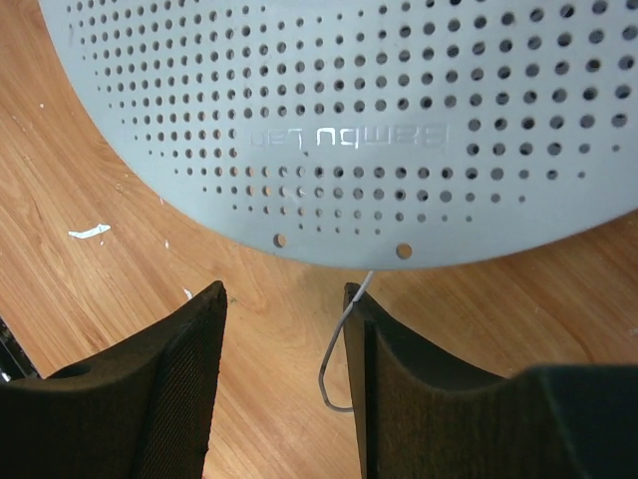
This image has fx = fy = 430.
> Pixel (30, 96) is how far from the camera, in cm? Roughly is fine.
23 cm from the camera.
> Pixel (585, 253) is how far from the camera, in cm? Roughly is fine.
14 cm from the camera.
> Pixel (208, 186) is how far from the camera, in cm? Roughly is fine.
11 cm from the camera.
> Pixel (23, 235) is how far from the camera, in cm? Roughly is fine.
25 cm from the camera.
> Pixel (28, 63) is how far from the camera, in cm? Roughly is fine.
22 cm from the camera.
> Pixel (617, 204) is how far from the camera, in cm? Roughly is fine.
8 cm from the camera.
